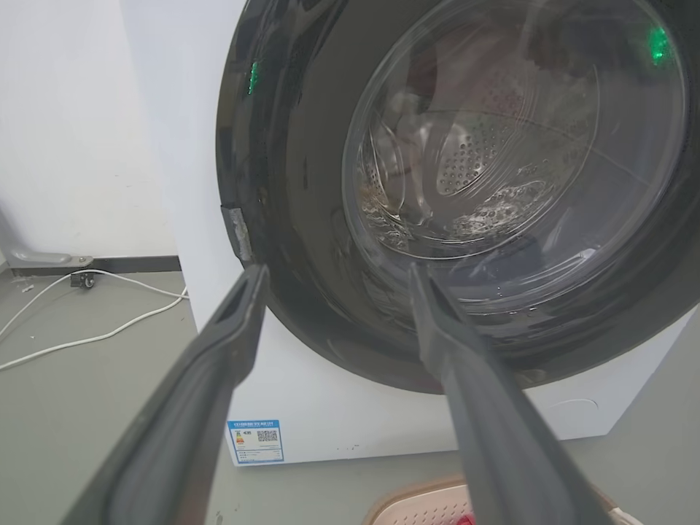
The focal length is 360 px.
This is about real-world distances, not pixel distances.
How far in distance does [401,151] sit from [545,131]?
0.148 m

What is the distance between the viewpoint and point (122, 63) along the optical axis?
2.408ft

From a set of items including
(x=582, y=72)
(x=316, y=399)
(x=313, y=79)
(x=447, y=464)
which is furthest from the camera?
(x=447, y=464)

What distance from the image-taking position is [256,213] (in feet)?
0.951

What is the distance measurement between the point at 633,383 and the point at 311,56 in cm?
62.2

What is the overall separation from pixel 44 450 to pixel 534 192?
0.869 meters

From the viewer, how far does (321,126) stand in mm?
275

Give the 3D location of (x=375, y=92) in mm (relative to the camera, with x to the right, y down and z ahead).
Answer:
(20, -136, 282)

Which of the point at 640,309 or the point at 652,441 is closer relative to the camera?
the point at 640,309

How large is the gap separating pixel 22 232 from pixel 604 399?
1392mm

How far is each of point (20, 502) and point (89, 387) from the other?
227 mm

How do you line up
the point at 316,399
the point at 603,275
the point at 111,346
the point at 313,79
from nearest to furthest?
the point at 313,79
the point at 603,275
the point at 316,399
the point at 111,346

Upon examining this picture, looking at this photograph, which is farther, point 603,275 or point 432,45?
point 603,275

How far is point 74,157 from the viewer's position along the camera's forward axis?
33.60 inches

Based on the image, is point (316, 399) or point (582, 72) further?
point (316, 399)

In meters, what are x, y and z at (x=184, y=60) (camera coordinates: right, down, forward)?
(-0.119, -0.146, 0.248)

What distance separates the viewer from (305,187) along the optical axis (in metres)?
0.296

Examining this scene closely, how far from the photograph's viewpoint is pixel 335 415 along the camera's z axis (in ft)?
1.632

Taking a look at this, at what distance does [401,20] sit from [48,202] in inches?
42.11

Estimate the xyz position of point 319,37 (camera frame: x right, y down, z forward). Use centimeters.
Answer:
(-2.1, -15.2, 23.5)

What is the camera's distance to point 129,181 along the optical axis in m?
0.903

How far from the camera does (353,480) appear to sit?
1.841 ft

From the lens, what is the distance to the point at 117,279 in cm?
103.6
